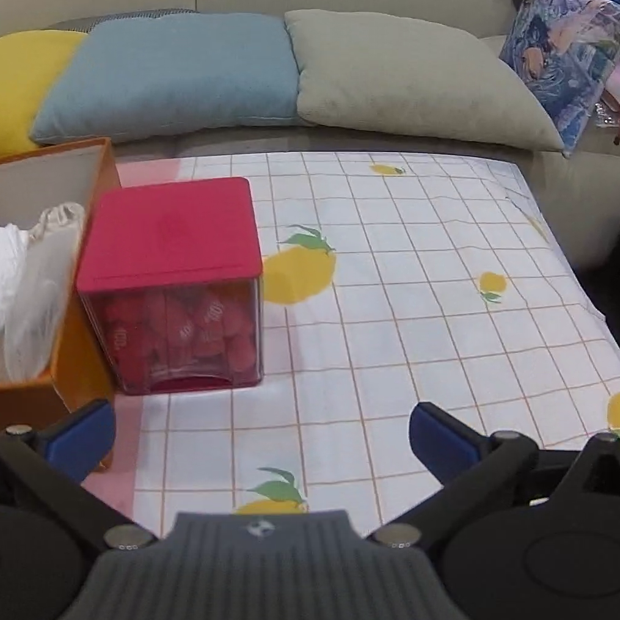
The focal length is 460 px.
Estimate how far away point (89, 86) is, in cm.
59.9
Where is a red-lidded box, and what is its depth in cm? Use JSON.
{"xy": [167, 283], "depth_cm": 26.4}
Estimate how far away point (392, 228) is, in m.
0.486
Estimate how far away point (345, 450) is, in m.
0.309
